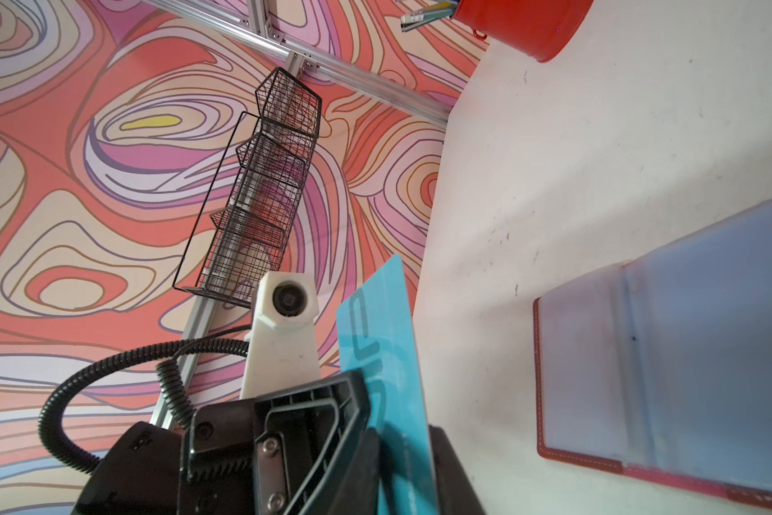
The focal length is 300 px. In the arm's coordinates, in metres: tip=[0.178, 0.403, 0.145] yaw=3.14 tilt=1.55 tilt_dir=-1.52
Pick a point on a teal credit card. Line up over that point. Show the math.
Teal credit card: pixel (383, 337)
Going straight down, the gripper lands at: (725, 509)
Error right in the picture: about 0.022 m (measured in the arm's xy plane; from this camera angle, the point appears left of the landing spot)
Error up in the picture: about 0.019 m
Picture right, in the arm's axes = (cos(yaw), sin(yaw)) = (cos(3.14), sin(3.14)) = (-1.000, 0.002)
Picture up, in the arm's axes = (-sin(yaw), cos(yaw)) = (-0.002, -1.000)
Move = error right * picture right + error up * picture up = 0.022 * (-1.000, 0.002) + 0.019 * (-0.002, -1.000) = (-0.022, -0.019) m
Goal = tip + move = (0.178, 0.403) + (-0.022, -0.019) = (0.156, 0.384) m
Distance to move = sqrt((-0.022)^2 + (-0.019)^2) = 0.029 m
Already lined up (within 0.02 m)? 0.029 >= 0.02, so no
